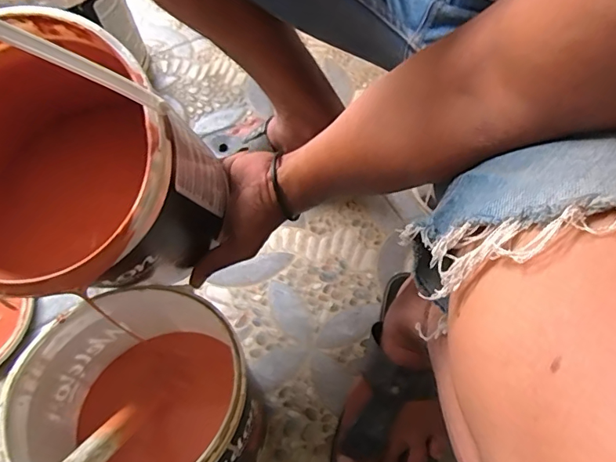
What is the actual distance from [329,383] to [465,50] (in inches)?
15.83

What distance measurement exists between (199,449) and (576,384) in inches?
18.71

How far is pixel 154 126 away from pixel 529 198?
9.14 inches

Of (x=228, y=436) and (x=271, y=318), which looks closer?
(x=228, y=436)

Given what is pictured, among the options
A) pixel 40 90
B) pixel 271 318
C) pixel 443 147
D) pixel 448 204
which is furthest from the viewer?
pixel 271 318

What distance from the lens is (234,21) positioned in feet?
1.694

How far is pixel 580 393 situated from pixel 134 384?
46.7 centimetres

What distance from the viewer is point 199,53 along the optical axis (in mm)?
847

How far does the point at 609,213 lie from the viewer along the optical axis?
0.474 ft

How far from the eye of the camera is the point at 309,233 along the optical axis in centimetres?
64.2

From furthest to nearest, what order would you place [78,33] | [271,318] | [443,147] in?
1. [271,318]
2. [78,33]
3. [443,147]

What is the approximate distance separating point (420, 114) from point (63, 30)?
249mm

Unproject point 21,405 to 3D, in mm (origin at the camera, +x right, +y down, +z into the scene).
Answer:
(-230, 141, 391)

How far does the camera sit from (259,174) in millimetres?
453

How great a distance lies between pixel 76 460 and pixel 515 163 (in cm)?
35.9

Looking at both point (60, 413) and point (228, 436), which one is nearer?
point (228, 436)

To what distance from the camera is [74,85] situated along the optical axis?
439 millimetres

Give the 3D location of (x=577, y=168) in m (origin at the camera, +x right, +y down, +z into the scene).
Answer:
(0.106, -0.025, 0.179)

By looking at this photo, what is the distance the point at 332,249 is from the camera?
633 millimetres

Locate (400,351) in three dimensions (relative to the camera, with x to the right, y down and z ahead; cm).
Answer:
(9.4, 12.3, 46.6)

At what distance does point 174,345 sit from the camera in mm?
509

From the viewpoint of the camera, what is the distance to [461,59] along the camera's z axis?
261 mm
